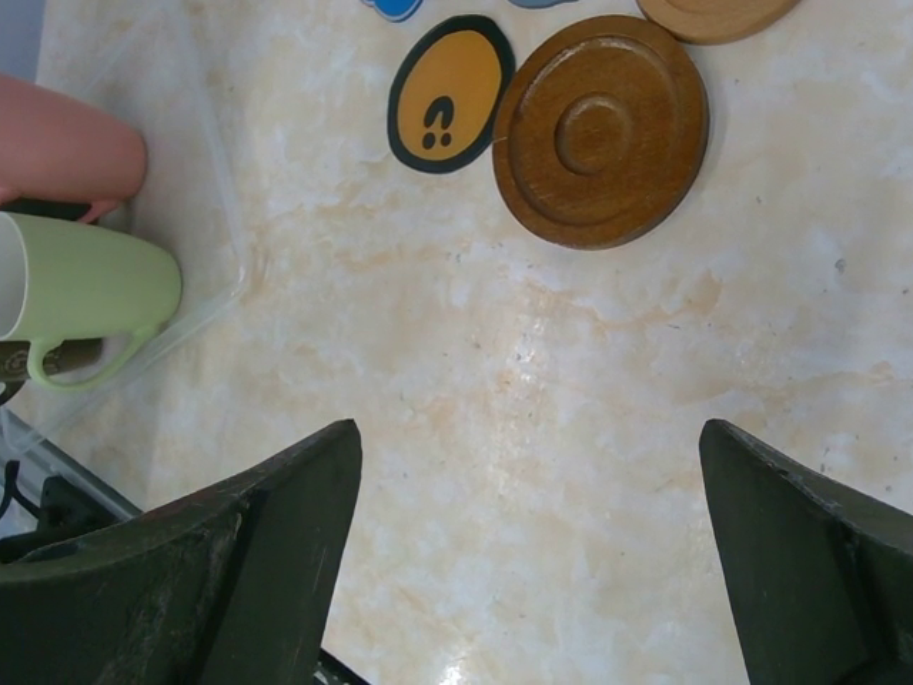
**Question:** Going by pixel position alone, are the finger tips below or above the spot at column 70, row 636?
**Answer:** In the frame, the finger tips are above the spot at column 70, row 636.

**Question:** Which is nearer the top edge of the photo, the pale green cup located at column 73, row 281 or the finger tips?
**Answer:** The pale green cup located at column 73, row 281 is closer to the top edge than the finger tips.

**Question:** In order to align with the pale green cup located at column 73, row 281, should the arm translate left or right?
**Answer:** I'd say left.

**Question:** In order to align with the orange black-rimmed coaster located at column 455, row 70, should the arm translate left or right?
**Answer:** I'd say left.

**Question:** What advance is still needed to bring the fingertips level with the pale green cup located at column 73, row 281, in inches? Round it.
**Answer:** 8 inches along the approach axis.

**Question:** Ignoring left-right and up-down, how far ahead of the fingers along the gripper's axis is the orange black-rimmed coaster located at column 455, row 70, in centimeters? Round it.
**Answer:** 26 centimeters or so.

